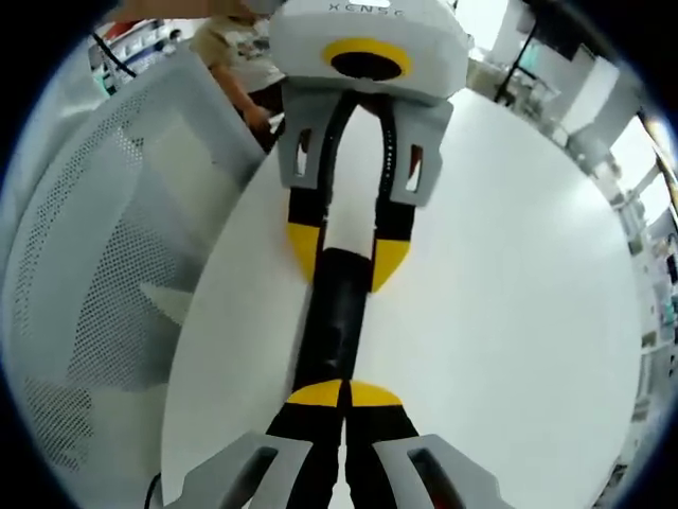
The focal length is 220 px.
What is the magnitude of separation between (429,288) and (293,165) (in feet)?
0.450

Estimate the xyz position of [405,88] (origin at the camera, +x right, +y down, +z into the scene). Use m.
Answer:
(0.027, -0.077, 0.068)

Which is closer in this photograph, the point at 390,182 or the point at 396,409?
the point at 396,409

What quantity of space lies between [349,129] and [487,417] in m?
0.343

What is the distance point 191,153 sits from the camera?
0.156 meters

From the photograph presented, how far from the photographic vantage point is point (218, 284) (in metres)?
0.162

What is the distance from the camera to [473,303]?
0.171m

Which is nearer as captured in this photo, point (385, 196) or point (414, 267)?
point (385, 196)

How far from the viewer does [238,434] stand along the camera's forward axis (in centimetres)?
12.4

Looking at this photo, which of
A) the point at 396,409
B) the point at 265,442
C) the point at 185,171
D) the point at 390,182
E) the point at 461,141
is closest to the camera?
the point at 265,442

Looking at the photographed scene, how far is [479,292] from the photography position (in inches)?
6.91

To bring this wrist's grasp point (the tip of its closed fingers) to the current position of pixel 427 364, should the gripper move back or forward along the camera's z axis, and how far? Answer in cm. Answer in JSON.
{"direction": "forward", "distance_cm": 2.5}

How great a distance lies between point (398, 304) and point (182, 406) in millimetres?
200

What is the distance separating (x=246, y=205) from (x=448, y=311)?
20.1 centimetres

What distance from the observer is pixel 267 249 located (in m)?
0.175

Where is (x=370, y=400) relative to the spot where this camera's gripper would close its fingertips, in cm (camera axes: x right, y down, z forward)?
(0.0, -0.2, -4.6)

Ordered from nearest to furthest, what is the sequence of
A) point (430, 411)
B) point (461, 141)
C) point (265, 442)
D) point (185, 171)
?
point (265, 442) < point (430, 411) < point (185, 171) < point (461, 141)

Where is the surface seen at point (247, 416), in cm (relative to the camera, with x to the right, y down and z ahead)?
(-7.1, 10.8, 13.0)

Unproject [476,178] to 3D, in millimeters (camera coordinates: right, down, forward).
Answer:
(168, -116, 226)

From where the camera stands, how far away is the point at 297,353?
0.150 metres

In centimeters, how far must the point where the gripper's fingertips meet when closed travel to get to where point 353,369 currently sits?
1.9

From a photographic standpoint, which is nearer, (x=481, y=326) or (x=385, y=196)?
(x=385, y=196)

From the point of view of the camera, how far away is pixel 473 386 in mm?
147

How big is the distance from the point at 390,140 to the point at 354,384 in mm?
127

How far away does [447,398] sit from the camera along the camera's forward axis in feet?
0.472

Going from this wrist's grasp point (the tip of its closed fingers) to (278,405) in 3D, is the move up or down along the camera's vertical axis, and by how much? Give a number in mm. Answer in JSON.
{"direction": "down", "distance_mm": 42}

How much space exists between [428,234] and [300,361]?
0.150 m
